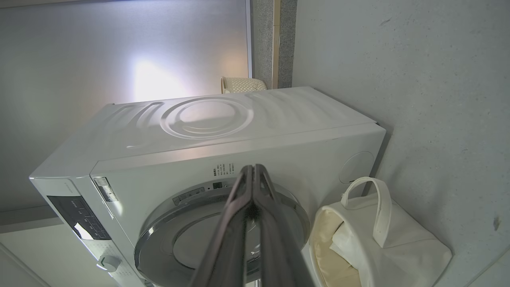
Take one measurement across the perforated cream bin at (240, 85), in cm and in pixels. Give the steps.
Physical size ≈ 24.0 cm
Edges: (220, 85), (265, 85)
Size in pixels = 265 - 220 = 45 px
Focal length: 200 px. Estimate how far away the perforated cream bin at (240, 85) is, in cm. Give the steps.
Distance from the camera = focal length × physical size / size in pixels = 200 × 24.0 / 45 = 106.7 cm
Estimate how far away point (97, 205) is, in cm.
41.4
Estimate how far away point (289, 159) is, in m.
0.482
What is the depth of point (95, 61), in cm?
101.3
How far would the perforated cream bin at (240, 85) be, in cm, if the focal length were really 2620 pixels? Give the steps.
Distance from the camera = focal length × physical size / size in pixels = 2620 × 24.0 / 45 = 1397.3 cm
